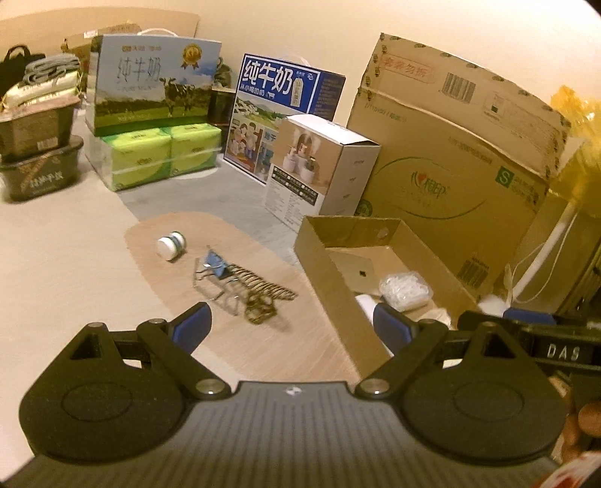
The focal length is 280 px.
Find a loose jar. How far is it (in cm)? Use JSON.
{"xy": [171, 245], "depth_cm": 35.0}
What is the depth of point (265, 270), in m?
0.401
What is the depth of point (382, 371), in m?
0.065
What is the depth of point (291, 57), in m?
1.152
